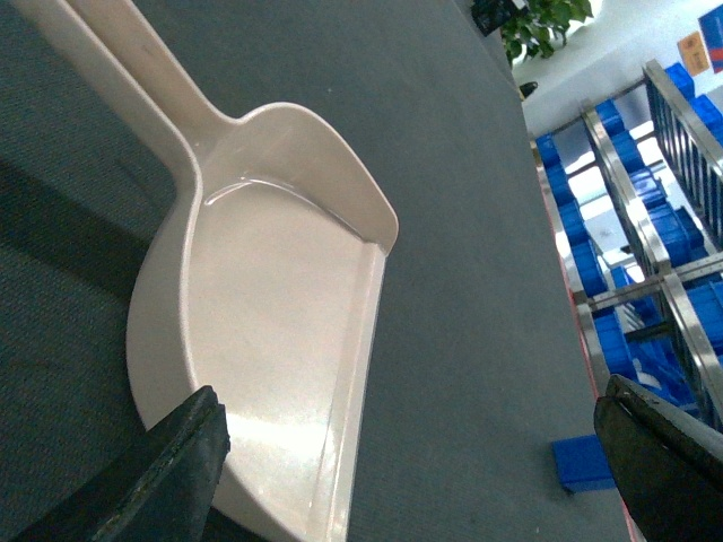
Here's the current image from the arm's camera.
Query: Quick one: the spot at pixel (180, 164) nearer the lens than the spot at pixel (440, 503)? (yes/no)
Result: yes
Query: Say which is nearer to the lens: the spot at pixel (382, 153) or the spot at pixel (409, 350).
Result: the spot at pixel (409, 350)
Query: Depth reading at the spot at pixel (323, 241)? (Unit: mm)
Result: 317 mm
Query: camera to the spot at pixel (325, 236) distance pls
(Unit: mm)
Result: 321 mm
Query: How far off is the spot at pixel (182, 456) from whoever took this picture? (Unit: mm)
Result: 79 mm
